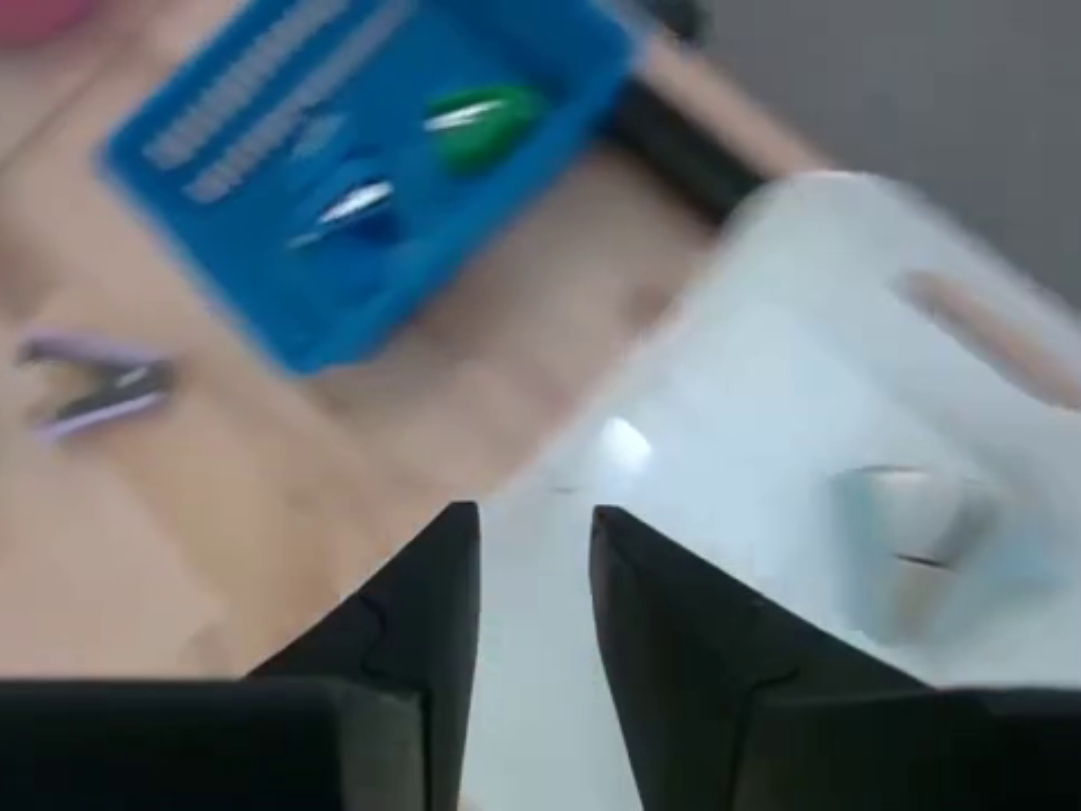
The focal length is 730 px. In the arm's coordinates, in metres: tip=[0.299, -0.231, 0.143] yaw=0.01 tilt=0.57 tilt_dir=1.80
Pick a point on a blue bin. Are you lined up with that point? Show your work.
Blue bin: at (323, 296)
Going straight down, the gripper lands at: (559, 547)
Offset right in the image ≈ -0.088 m
Offset up in the image ≈ 0.096 m
Image right, in the arm's axes = (cos(yaw), sin(yaw)) = (cos(0.01), sin(0.01)) = (1.000, 0.010)
Image up, in the arm's axes = (-sin(yaw), cos(yaw)) = (-0.010, 1.000)
Move = offset right × image right + offset up × image up = -0.088 × (1.000, 0.010) + 0.096 × (-0.010, 1.000) = (-0.089, 0.095) m
New position = tip + move = (0.299, -0.231) + (-0.089, 0.095) = (0.210, -0.136) m
Distance to move = √((-0.089)² + 0.095²) = 0.130 m
Lined up (within 0.02 m)? 0.130 ≥ 0.02, so no
